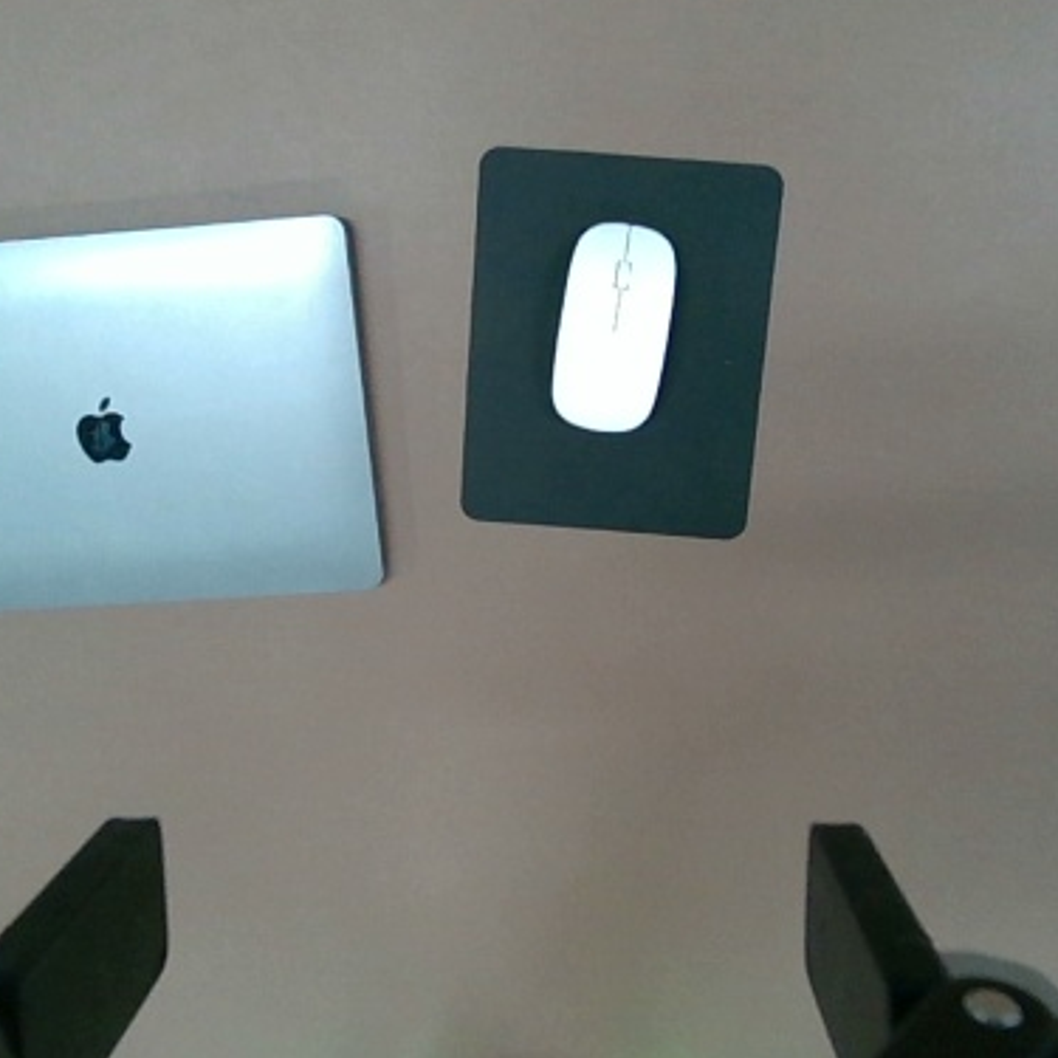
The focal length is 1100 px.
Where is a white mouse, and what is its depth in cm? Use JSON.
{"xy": [622, 269], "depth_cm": 58.0}
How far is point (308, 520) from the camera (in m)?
0.628
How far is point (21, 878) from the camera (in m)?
0.692
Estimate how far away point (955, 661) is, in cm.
64.7
